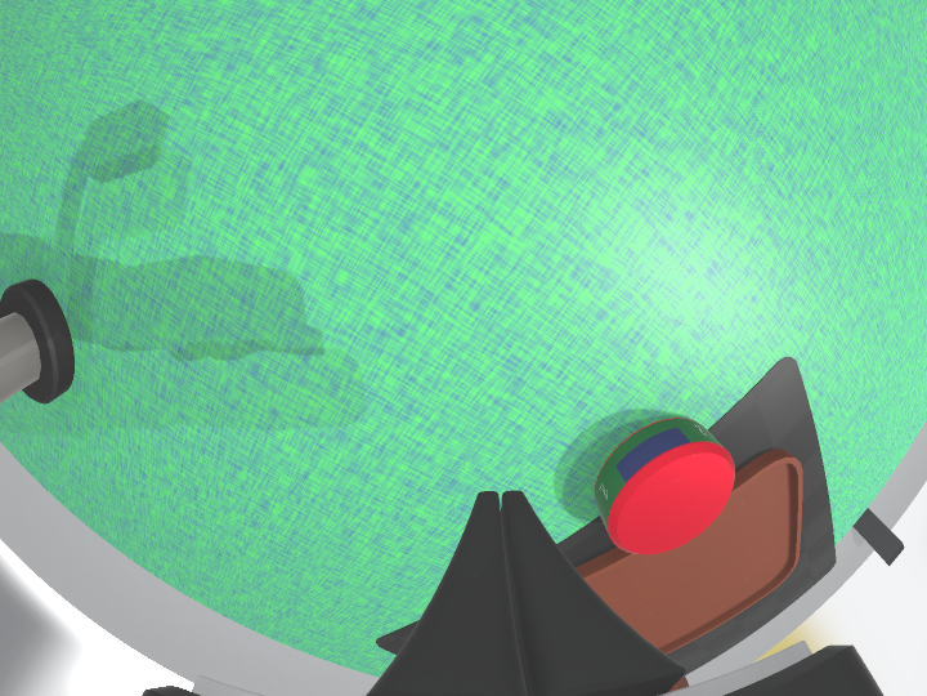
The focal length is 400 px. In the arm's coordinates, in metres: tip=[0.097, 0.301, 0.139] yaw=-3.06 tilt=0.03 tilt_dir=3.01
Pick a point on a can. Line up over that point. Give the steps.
Can: pixel (663, 486)
Where the gripper would land: (477, 375)
Gap right in the picture ≈ 0.096 m
Gap up in the picture ≈ -0.053 m
Picture right, in the arm's axes = (cos(yaw), sin(yaw)) = (cos(-3.06), sin(-3.06)) = (-0.997, -0.082)
Picture up, in the arm's axes = (-sin(yaw), cos(yaw)) = (0.082, -0.997)
Move = gap right × picture right + gap up × picture up = 0.096 × (-0.997, -0.082) + (-0.053) × (0.082, -0.997) = (-0.100, 0.045) m
New position = tip + move = (0.097, 0.301) + (-0.100, 0.045) = (-0.003, 0.346) m
Length of the move = √((-0.100)² + 0.045²) = 0.110 m
Lined up before moving (within 0.02 m)? 0.110 ≥ 0.02, so no
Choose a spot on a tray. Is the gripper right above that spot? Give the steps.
Tray: pixel (712, 561)
Where the gripper would land: (477, 375)
Gap right in the picture ≈ 0.204 m
Gap up in the picture ≈ -0.183 m
Picture right, in the arm's axes = (cos(yaw), sin(yaw)) = (cos(-3.06), sin(-3.06)) = (-0.997, -0.082)
Picture up, in the arm's axes = (-sin(yaw), cos(yaw)) = (0.082, -0.997)
Move = gap right × picture right + gap up × picture up = 0.204 × (-0.997, -0.082) + (-0.183) × (0.082, -0.997) = (-0.218, 0.166) m
New position = tip + move = (0.097, 0.301) + (-0.218, 0.166) = (-0.121, 0.467) m
Length of the move = √((-0.218)² + 0.166²) = 0.274 m
Lined up (within 0.02 m)? 0.274 ≥ 0.02, so no
